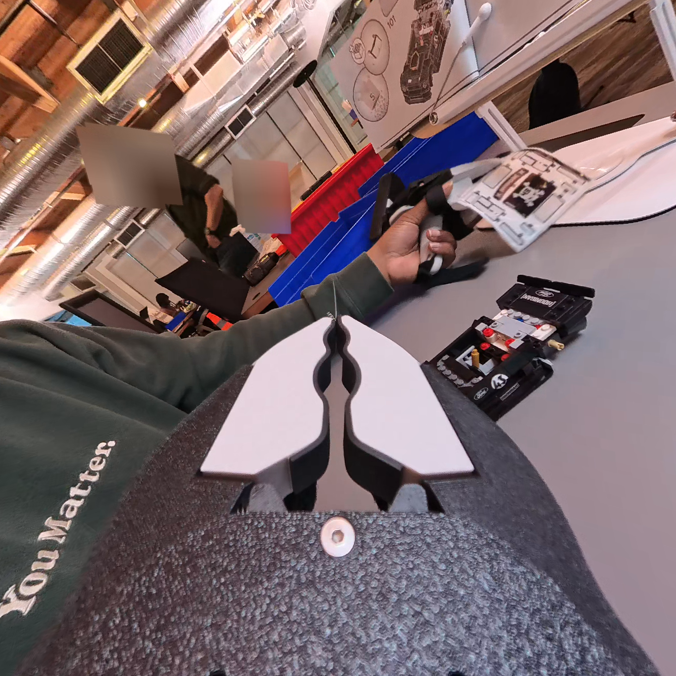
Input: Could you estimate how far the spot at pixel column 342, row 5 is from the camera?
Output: It's roughly 4548 mm from the lens.
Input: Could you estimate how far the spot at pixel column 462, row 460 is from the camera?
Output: It's roughly 66 mm from the lens.
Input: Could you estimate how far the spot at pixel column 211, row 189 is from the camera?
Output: It's roughly 1232 mm from the lens.
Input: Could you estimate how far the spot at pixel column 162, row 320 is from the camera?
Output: It's roughly 4420 mm from the lens.
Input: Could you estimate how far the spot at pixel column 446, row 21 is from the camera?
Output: It's roughly 270 mm from the lens.
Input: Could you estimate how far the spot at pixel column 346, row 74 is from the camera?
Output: It's roughly 388 mm from the lens.
